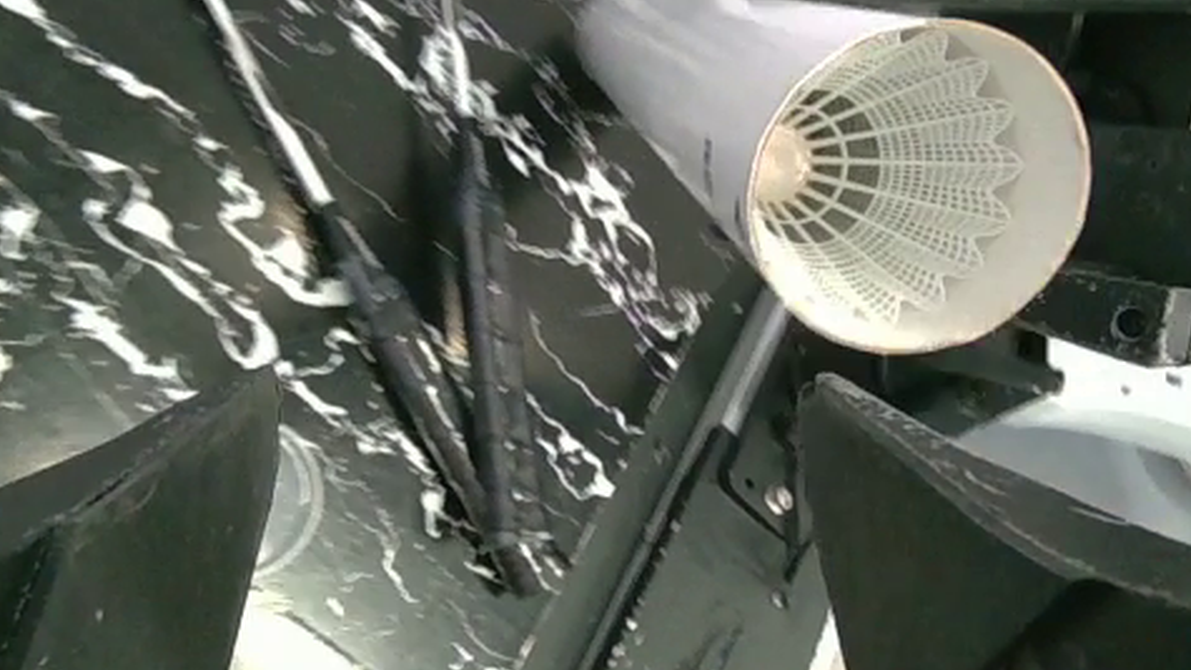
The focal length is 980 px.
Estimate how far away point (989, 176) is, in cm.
20.2
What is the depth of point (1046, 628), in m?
0.076
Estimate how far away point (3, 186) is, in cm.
38.2
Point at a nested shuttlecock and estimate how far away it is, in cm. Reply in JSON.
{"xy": [921, 174], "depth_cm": 21.4}
